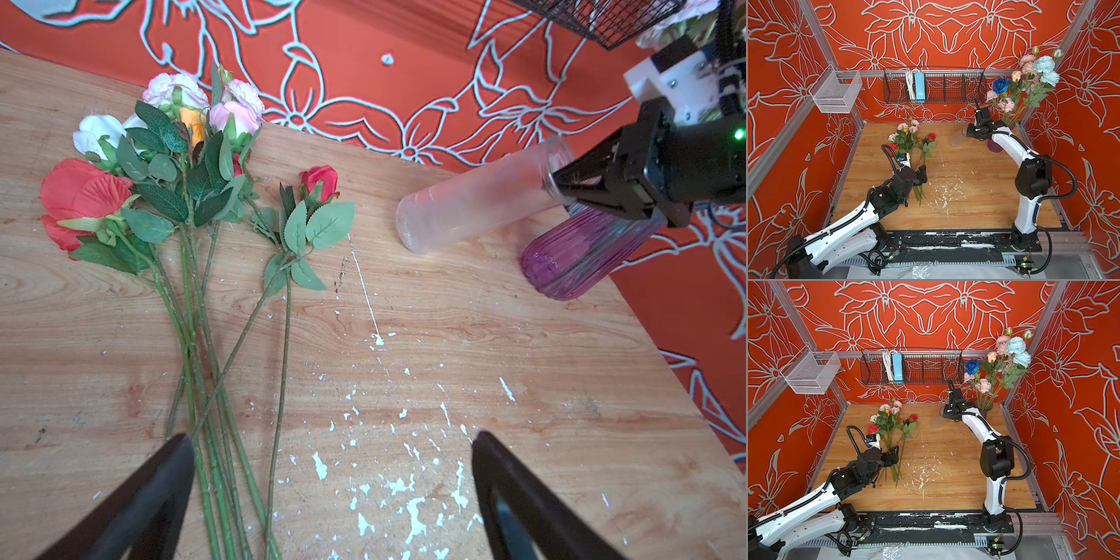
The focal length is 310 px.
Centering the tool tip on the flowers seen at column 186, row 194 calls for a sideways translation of 158 mm left.
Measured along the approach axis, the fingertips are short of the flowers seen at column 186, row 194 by 291 mm.
